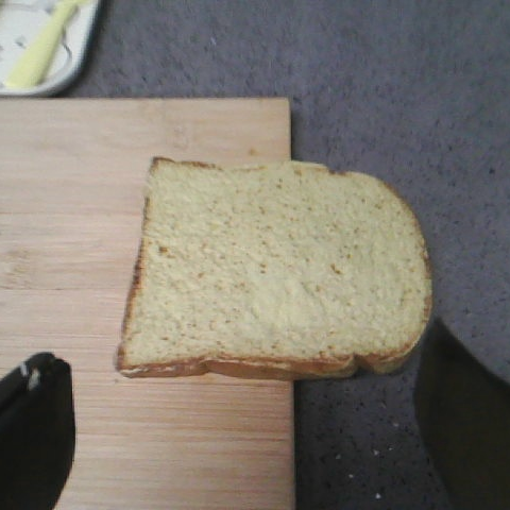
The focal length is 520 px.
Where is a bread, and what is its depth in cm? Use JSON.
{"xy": [276, 271], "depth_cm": 25.3}
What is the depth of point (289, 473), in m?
0.23
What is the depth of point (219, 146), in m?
0.31
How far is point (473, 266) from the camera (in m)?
0.28
